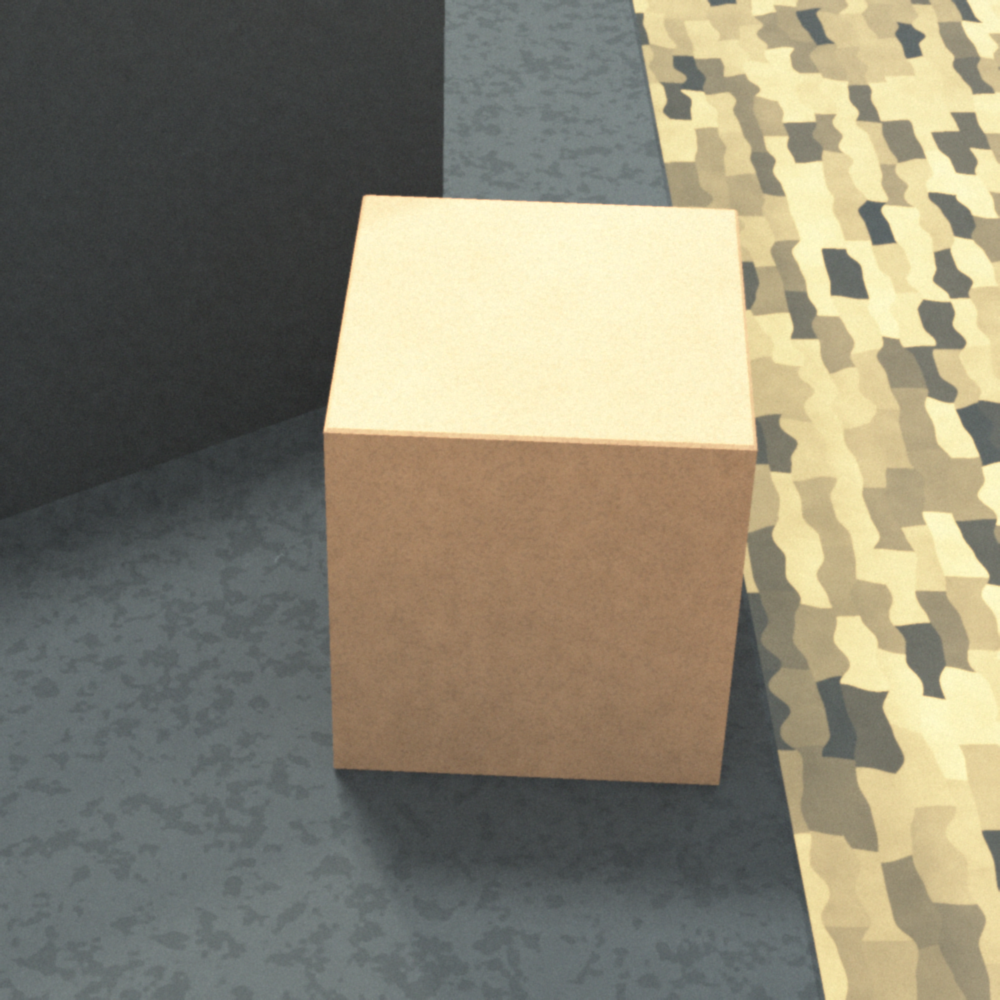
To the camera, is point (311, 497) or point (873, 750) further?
point (873, 750)

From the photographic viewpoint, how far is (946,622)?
2.014m

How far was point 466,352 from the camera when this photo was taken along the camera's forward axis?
502 mm

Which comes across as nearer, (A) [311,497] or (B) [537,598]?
(B) [537,598]

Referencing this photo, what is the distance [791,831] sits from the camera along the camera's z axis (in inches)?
20.83

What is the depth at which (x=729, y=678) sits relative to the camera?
20.33 inches

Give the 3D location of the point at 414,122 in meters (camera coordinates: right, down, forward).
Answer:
(-0.023, -0.102, 0.617)

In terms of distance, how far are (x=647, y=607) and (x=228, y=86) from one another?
17.8 cm

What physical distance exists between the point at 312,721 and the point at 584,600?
8.6cm

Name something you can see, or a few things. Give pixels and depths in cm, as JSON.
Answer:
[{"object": "box", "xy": [538, 489], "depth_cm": 48.6}]

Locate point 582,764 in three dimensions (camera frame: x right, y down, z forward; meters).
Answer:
(0.019, 0.062, 0.535)

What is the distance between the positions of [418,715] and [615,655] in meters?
0.049

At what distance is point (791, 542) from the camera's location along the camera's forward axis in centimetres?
209.7

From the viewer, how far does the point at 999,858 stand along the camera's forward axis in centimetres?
179.2

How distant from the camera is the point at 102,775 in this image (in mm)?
536

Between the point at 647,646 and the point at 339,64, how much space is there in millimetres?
182

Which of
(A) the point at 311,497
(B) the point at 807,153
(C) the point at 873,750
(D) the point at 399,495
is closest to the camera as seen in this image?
(D) the point at 399,495

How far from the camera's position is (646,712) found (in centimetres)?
52.4
